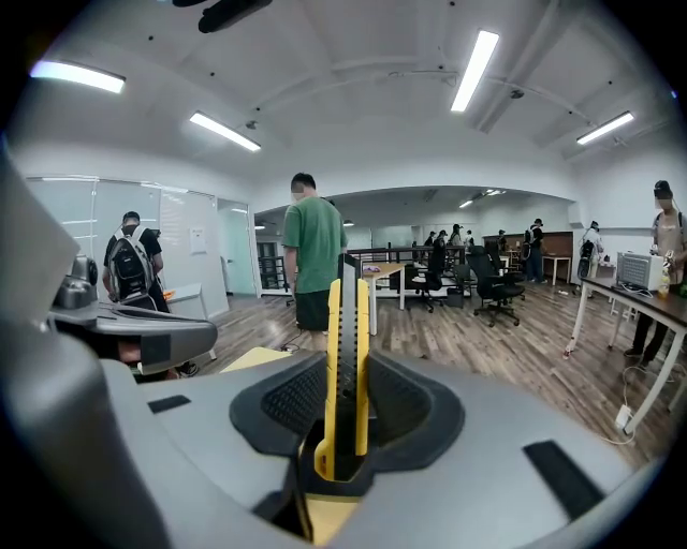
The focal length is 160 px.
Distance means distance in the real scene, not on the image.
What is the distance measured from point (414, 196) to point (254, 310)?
520.9cm

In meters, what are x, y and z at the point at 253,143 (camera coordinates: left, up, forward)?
(1.467, 2.039, 1.922)

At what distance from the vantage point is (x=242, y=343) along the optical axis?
1747 mm

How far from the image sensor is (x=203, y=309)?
6.352 ft

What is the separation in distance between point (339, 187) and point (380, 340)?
2.93 metres

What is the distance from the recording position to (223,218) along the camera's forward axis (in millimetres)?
3499

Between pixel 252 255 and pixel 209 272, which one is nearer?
pixel 209 272

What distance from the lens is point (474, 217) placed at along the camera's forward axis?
14.315 ft

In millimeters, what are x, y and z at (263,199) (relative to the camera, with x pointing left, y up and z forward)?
(2074, 1809, 3542)

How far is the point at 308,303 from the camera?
101.2cm

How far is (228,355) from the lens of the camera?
1.48m

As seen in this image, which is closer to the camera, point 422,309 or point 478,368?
point 478,368

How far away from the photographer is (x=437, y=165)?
8.463ft

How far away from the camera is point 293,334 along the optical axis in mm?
2017

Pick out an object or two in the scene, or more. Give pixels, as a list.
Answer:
- knife (348, 322)

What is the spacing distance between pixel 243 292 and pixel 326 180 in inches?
138.22

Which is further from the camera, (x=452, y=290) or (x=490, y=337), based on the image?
(x=452, y=290)

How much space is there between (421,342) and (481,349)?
65.2cm
